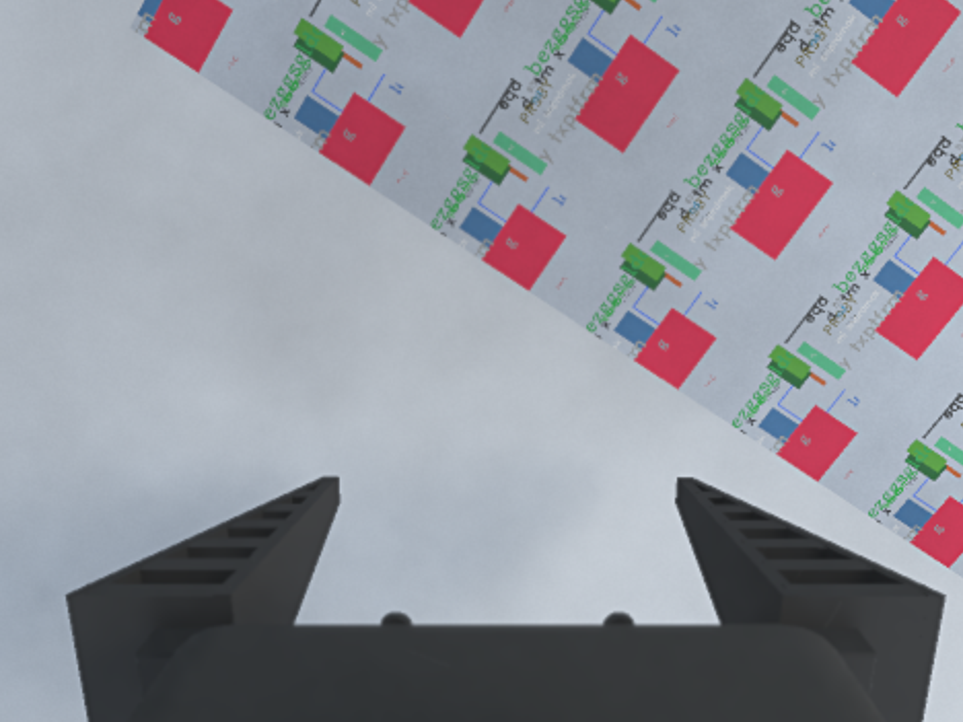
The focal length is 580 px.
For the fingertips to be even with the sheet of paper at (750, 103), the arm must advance 0.02 m.
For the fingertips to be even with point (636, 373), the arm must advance 0.02 m.
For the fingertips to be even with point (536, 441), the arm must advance 0.02 m.
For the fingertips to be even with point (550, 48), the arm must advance 0.02 m.
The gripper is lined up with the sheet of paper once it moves 0.06 m to the right and 0.10 m up.
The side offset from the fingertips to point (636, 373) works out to 0.04 m to the right.
